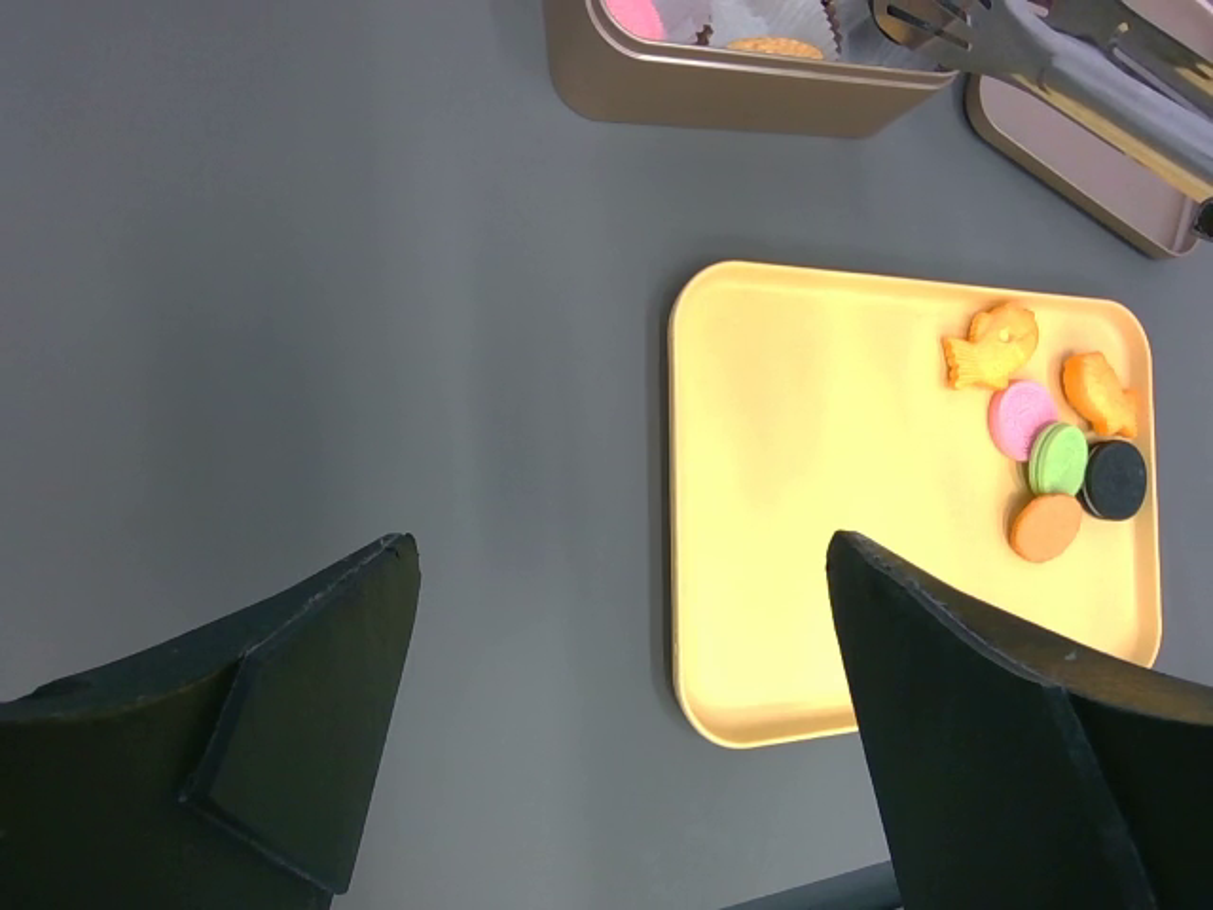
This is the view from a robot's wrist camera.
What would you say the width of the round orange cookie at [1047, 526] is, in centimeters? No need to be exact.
Somewhere near 4cm.
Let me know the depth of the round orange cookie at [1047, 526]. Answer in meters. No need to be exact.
The round orange cookie at [1047, 526] sits about 0.40m away.
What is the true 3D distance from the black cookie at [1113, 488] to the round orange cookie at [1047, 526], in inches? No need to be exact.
About 2in apart.
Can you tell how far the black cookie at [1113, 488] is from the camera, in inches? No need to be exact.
About 16in.
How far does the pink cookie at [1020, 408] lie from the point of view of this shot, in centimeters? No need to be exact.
Roughly 40cm.
